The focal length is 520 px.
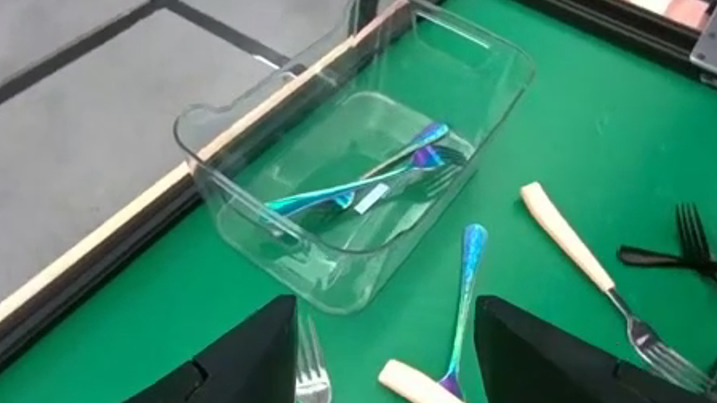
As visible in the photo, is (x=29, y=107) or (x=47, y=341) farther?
(x=29, y=107)

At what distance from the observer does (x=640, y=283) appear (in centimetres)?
42.7

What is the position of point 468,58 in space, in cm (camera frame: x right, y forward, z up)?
(10.1, 49.4, 13.3)

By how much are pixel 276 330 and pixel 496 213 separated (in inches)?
15.53

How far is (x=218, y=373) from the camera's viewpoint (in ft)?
0.226

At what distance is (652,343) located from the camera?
39.2cm

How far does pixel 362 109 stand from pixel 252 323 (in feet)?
1.459

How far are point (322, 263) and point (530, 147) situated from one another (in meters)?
0.286

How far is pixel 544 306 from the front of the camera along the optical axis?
40.4cm

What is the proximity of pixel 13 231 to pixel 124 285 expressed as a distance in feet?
4.069

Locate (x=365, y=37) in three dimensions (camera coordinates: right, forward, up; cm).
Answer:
(0.6, 51.6, 16.0)

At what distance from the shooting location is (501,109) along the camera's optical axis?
0.463m

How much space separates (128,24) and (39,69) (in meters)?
0.366

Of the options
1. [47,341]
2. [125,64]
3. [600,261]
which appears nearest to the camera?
[47,341]

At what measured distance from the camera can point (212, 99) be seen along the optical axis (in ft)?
5.693

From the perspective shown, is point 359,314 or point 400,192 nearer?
point 359,314

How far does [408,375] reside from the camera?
1.130 feet

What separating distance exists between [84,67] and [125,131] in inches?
14.16

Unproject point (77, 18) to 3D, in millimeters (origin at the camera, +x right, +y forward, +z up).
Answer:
(-1053, 1925, 685)

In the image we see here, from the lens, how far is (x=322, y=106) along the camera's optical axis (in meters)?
0.508

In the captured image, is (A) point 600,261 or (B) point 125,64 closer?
(A) point 600,261

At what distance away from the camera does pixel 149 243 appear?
395mm

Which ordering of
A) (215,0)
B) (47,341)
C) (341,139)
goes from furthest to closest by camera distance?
(215,0), (341,139), (47,341)
